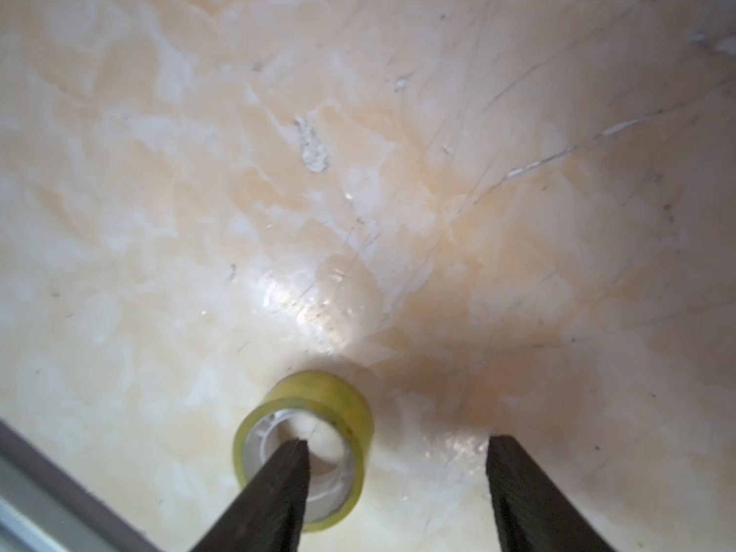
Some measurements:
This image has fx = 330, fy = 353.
Of the two, the surface at [41, 527] and the surface at [708, 175], which is closest to the camera?
The surface at [708, 175].
Of the two, the surface at [550, 11] and the surface at [33, 76], which is closest to the camera?
The surface at [550, 11].
From the surface at [209, 56], how far is the surface at [41, 527]?
7.3 in.
Report the point-to-point distance between the surface at [215, 316] and the surface at [497, 337].
3.8 in.
I want to know how far the surface at [550, 11] is from the surface at [33, 76].
6.6 in.
